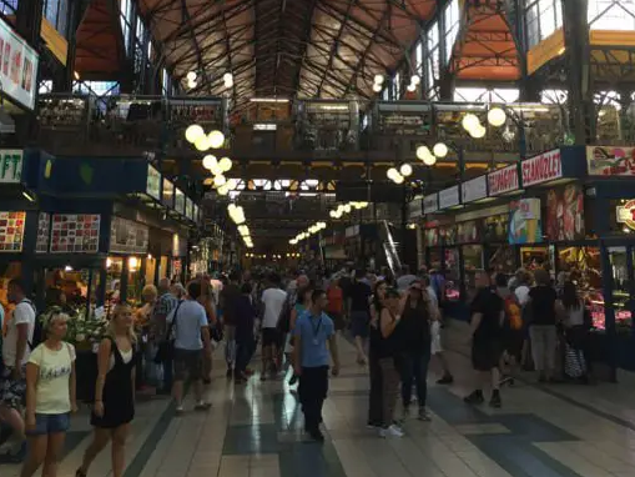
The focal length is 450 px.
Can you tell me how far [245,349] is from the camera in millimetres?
7730

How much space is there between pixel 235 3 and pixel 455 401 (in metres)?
28.7

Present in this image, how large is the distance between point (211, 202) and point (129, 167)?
56.5ft

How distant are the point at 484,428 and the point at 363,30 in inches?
1203

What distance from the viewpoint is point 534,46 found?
21610 mm

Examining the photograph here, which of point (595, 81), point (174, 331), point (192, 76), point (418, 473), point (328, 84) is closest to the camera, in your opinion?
point (418, 473)

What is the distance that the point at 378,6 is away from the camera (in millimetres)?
28359

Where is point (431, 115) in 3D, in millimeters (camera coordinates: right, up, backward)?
(4294, 4645, -17031)

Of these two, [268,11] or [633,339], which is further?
[268,11]

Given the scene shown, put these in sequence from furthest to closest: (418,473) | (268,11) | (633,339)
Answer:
1. (268,11)
2. (633,339)
3. (418,473)

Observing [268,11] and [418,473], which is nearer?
[418,473]

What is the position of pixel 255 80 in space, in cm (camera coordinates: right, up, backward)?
(-601, 1521, -4356)

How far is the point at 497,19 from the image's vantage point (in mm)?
25449

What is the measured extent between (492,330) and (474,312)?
326 millimetres

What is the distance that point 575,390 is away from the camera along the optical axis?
6.98 metres

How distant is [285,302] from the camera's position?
8.11m

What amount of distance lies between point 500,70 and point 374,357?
2805 centimetres

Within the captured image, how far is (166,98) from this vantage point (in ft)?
54.1

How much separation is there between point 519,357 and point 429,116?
1083cm

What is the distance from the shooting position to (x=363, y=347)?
961 centimetres

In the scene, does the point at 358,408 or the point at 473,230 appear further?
the point at 473,230

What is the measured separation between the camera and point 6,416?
440 cm

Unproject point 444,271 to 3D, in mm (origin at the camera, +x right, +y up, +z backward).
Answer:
(4328, -1126, -15295)
